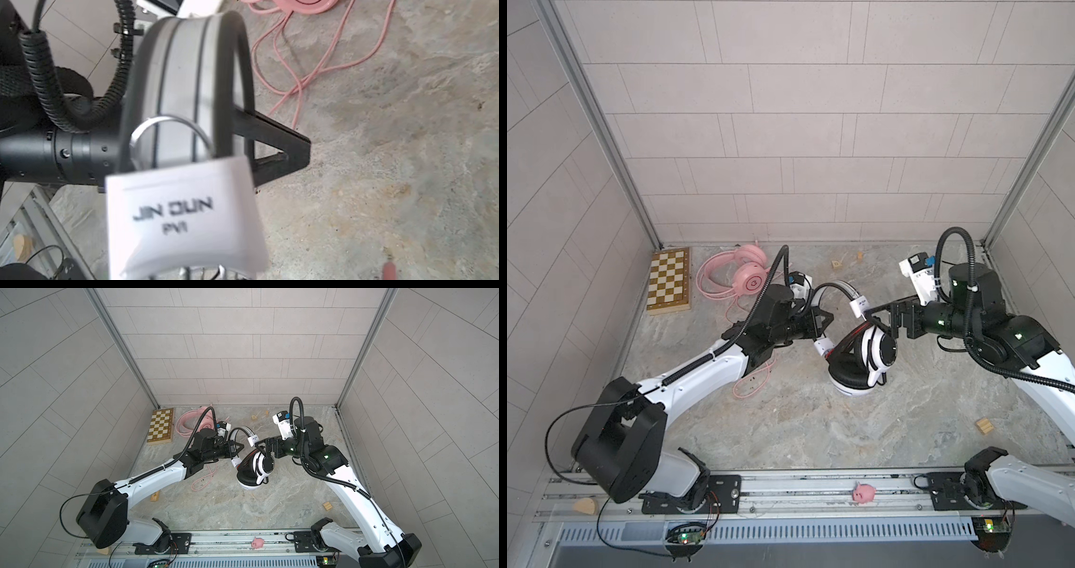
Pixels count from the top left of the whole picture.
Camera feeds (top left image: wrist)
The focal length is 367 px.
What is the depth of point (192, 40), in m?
0.138
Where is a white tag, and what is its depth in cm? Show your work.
Pixel: (184, 218)
Opposite edges: (107, 232), (259, 215)
Size in the image = sqrt((259 - 107)^2 + (232 - 215)^2) = 153 px
True size: about 4.5 cm
Depth = focal length * true size / size in the image = 367 * 4.5 / 153 = 10.8 cm
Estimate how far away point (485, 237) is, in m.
0.338
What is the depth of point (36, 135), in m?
0.228
